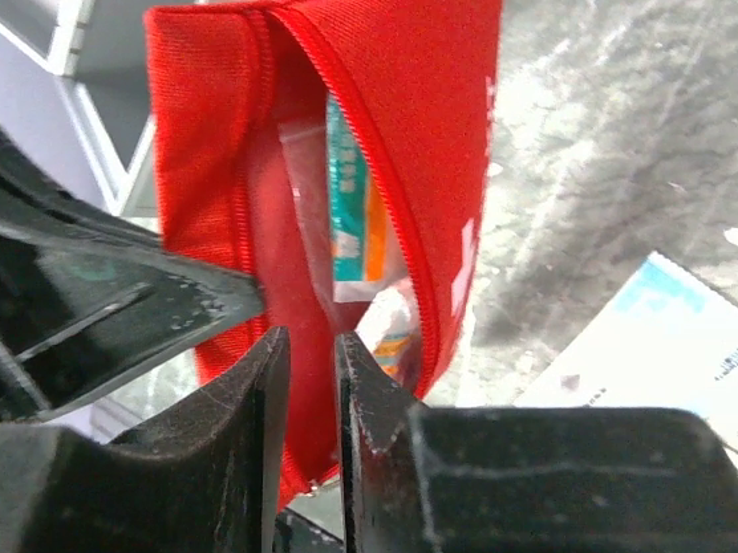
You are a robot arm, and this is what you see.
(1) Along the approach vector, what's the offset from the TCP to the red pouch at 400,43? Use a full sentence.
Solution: The approach-axis offset between the TCP and the red pouch at 400,43 is 5.6 centimetres.
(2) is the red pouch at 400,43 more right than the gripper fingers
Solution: Yep
